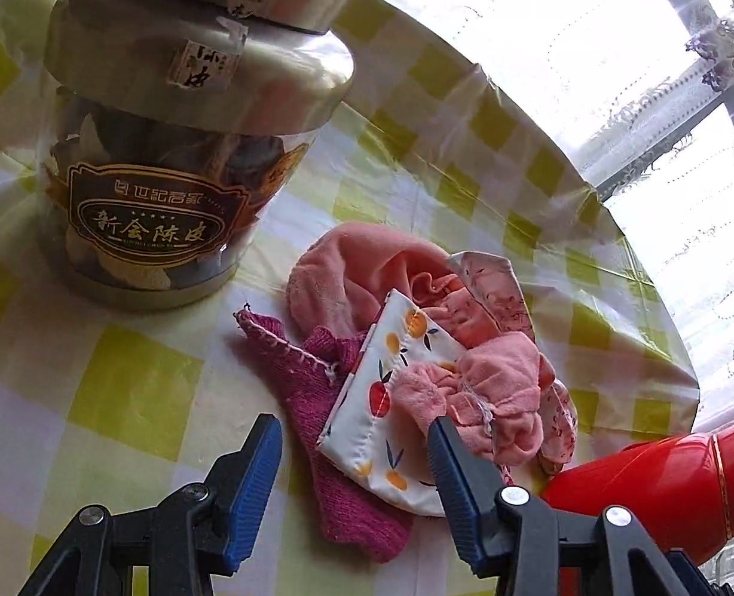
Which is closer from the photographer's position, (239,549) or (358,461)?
(239,549)

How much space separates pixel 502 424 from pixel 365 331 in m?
0.10

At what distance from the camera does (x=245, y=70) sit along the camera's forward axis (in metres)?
0.09

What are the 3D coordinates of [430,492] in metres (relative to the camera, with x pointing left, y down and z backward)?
(-0.033, 0.098, -0.166)

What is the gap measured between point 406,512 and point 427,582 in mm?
60

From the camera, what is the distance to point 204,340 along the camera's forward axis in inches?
7.05

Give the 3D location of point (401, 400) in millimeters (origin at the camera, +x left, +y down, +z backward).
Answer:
(-18, 51, -180)

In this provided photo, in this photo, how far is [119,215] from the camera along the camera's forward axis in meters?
0.11

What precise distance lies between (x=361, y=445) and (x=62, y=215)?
17.6cm

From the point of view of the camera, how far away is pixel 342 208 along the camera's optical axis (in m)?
0.32

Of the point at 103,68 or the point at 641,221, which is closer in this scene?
the point at 103,68

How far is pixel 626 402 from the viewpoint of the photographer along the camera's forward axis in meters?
0.37

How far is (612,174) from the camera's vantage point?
0.50 metres

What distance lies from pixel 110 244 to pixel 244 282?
0.10m

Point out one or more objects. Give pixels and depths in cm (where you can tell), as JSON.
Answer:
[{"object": "white fruit-print pouch", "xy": [357, 426], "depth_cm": 16.6}, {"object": "red flask", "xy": [676, 481]}, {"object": "pink towelling cloth", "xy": [360, 272], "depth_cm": 24.2}, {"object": "yellow-green checked cloth", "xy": [121, 392], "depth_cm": 13.8}, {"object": "gold-lidded jar", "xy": [168, 153], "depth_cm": 10.0}]

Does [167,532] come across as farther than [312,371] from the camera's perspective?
No

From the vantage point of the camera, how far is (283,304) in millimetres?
223

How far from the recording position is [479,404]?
0.612ft
